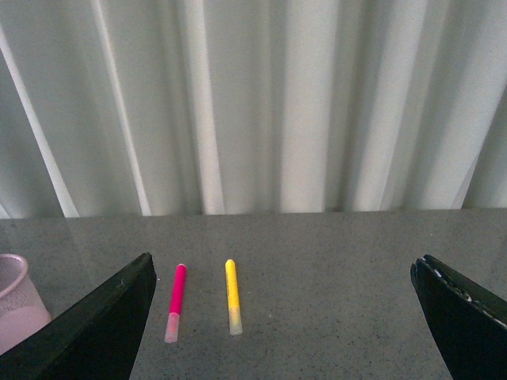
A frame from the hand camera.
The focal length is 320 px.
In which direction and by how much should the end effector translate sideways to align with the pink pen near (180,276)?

Left by 0.123 m.

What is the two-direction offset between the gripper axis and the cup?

Left by 0.289 m, down by 0.248 m.

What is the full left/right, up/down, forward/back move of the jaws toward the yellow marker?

Left by 0.038 m, down by 0.285 m, forward by 0.243 m.

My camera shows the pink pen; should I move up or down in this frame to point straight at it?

Down.

